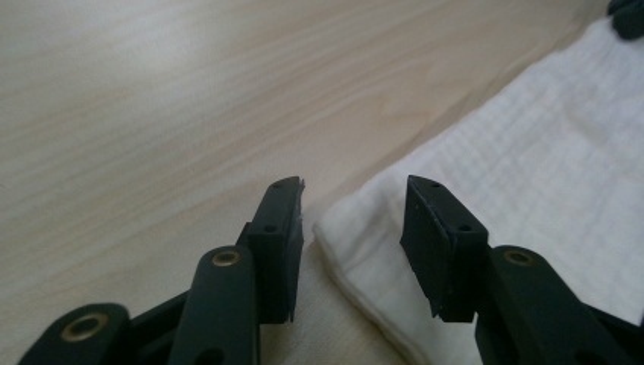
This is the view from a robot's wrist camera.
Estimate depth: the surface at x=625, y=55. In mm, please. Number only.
215
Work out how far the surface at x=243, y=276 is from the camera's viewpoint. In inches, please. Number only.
2.5
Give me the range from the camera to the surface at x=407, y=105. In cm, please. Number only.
15.9
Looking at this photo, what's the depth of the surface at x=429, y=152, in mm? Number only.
145
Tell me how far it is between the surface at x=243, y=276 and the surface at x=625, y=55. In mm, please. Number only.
281
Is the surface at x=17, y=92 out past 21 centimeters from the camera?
no
